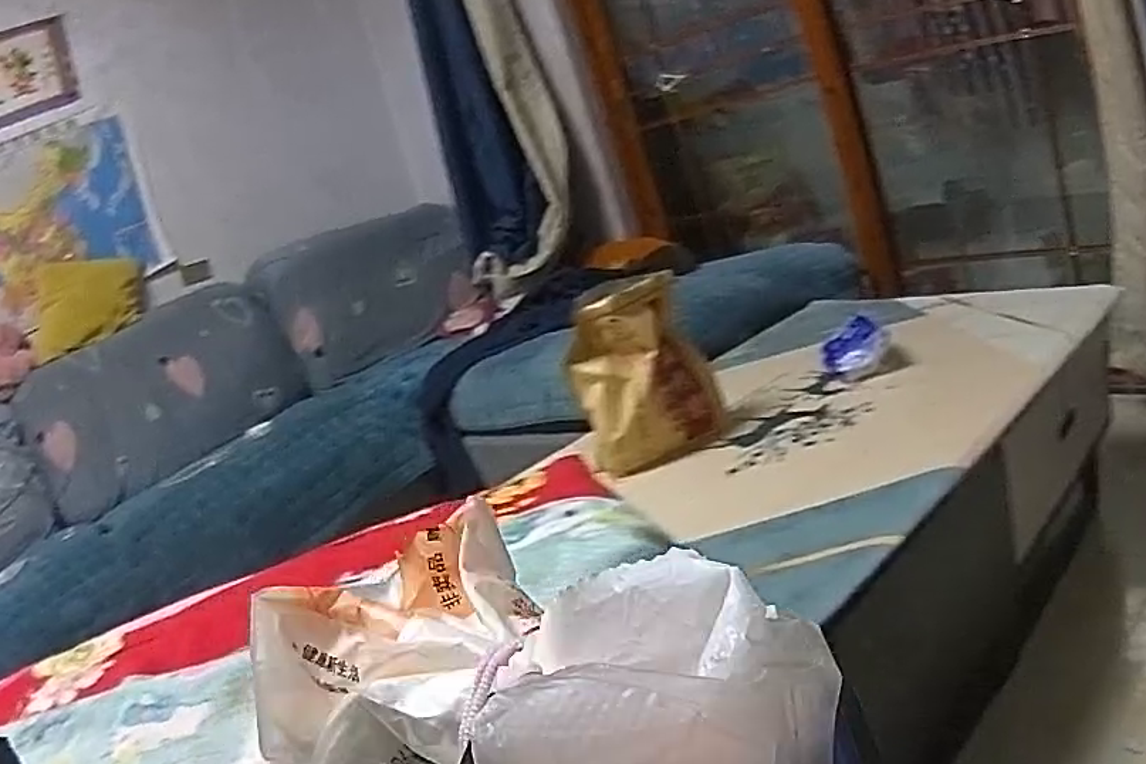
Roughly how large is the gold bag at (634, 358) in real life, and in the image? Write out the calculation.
Real span ≈ 24.6 cm
Endpoints: (609, 287), (670, 458)
Span in the image = sqrt((670 - 609)^2 + (458 - 287)^2) = 182 px
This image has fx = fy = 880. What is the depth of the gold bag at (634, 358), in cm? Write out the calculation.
Distance from the camera = focal length * real span / span in the image = 880 * 24.6 / 182 = 118.9 cm
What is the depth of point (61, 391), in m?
2.24
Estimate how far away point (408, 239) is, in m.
3.10
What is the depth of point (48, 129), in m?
2.31
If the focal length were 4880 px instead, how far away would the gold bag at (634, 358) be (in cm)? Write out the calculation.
Distance from the camera = focal length * real span / span in the image = 4880 * 24.6 / 182 = 659.6 cm
